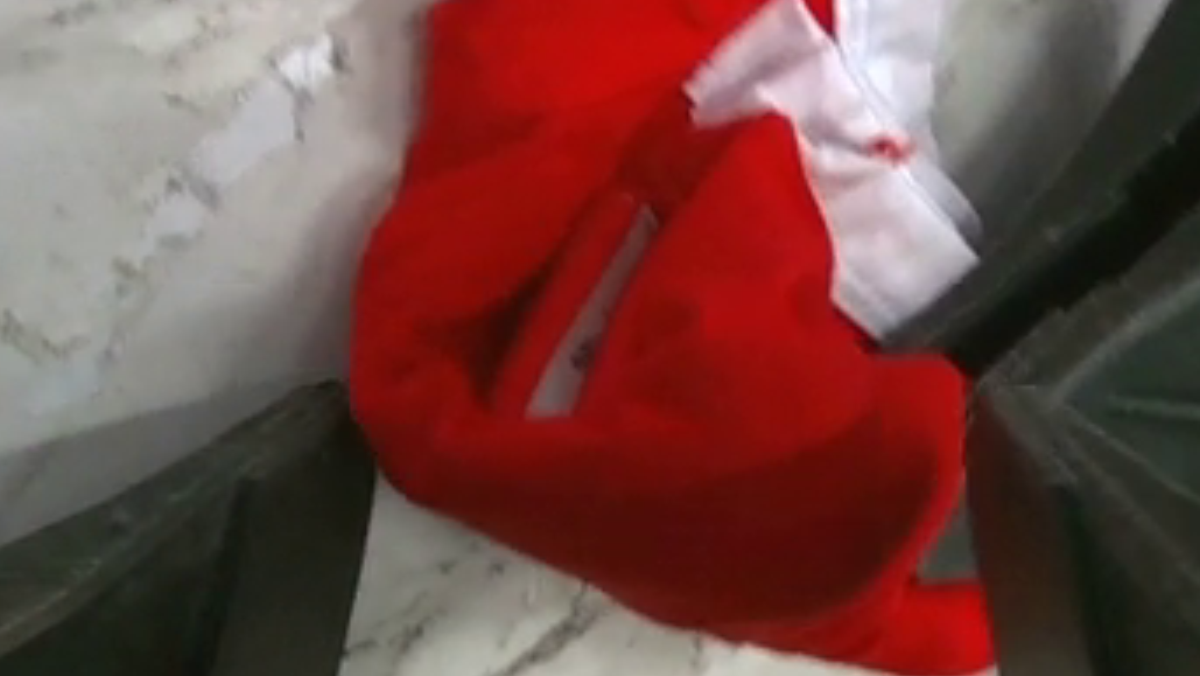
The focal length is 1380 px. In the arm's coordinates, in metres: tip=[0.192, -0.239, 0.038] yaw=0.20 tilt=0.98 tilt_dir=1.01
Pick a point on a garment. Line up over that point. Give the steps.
Garment: at (669, 208)
Where the gripper would land: (662, 418)
Error right in the picture ≈ 0.014 m
Error up in the picture ≈ 0.020 m
Picture right, in the arm's axes = (cos(yaw), sin(yaw)) = (cos(0.20), sin(0.20)) = (0.980, 0.199)
Picture up, in the arm's axes = (-sin(yaw), cos(yaw)) = (-0.199, 0.980)
Move = error right × picture right + error up × picture up = 0.014 × (0.980, 0.199) + 0.020 × (-0.199, 0.980) = (0.010, 0.022) m
Target = tip + move = (0.192, -0.239) + (0.010, 0.022) = (0.202, -0.217) m
Distance to move = √(0.010² + 0.022²) = 0.024 m
Lined up before moving (within 0.02 m)? 0.024 ≥ 0.02, so no
